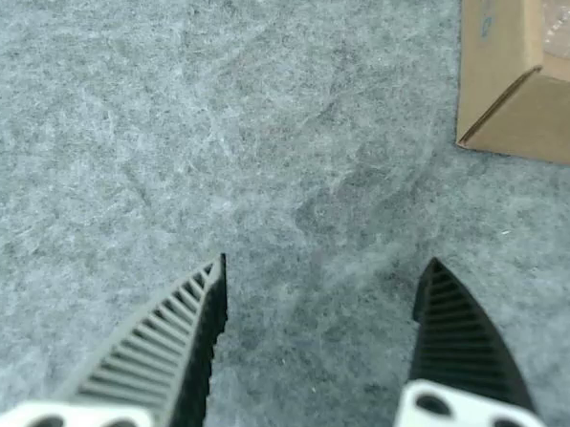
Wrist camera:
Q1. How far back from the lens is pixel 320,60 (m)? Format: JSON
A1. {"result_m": 0.18}

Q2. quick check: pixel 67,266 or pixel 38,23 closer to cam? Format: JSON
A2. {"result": "pixel 67,266"}

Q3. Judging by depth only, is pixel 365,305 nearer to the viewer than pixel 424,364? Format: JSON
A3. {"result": false}

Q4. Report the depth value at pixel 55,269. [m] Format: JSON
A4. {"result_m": 0.16}

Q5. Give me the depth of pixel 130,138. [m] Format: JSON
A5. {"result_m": 0.17}

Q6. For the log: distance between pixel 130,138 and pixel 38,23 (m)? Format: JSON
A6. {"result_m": 0.08}

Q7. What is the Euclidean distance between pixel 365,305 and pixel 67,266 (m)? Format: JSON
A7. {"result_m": 0.11}

